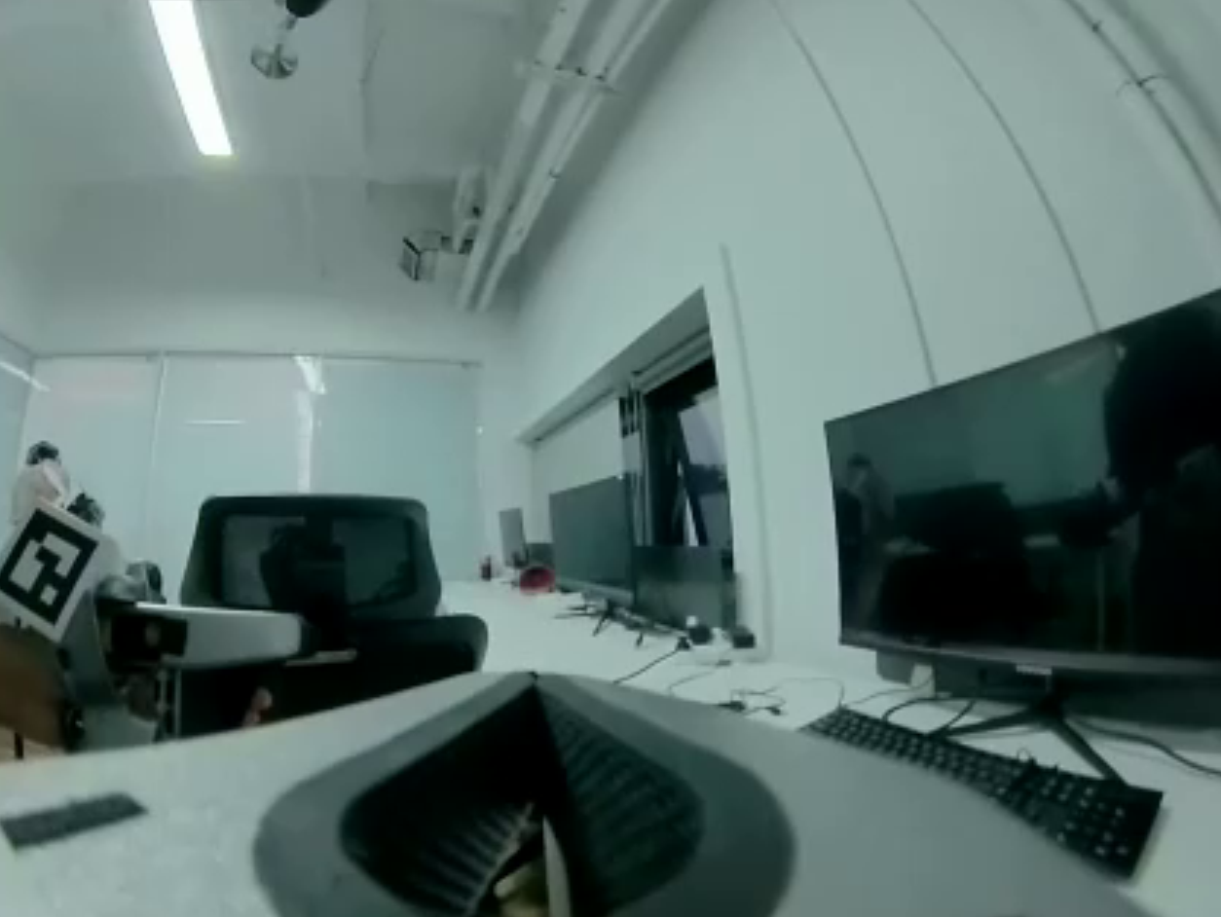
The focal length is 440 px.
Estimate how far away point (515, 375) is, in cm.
319.6
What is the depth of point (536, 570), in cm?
214.6
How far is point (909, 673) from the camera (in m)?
0.563
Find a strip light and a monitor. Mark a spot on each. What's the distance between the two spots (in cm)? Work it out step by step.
Strip light: at (211, 138), depth: about 141.3 cm
Monitor: at (588, 512), depth: about 142.9 cm
Offset across the image: about 229.9 cm
Depth offset = 142.9 - 141.3 = 1.6 cm
Distance = sqrt(offset across the image^2 + depth offset^2) = sqrt(229.9^2 + 1.6^2) = 229.9 cm
